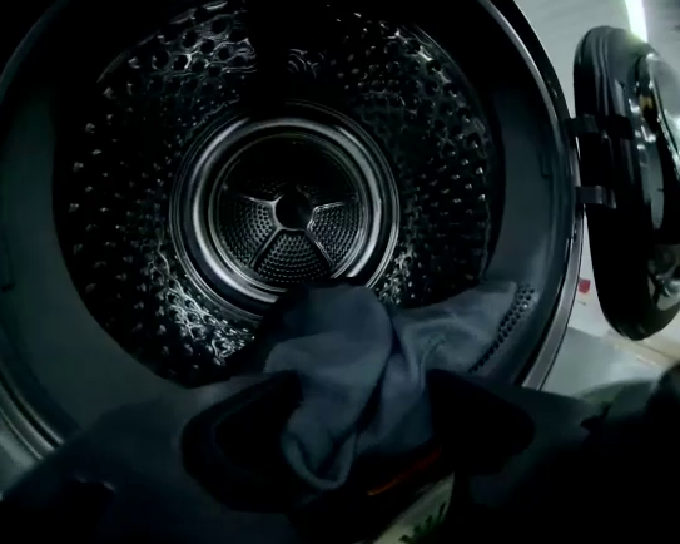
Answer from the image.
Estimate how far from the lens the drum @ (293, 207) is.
approx. 47.5 cm
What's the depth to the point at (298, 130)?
approx. 43.3 cm
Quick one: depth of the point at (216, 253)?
approx. 43.0 cm
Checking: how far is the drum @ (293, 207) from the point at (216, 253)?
approx. 22.5 cm
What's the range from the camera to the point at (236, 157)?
approx. 41.3 cm
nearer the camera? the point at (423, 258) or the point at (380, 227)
the point at (423, 258)
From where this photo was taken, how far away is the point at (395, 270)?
approx. 52.3 cm
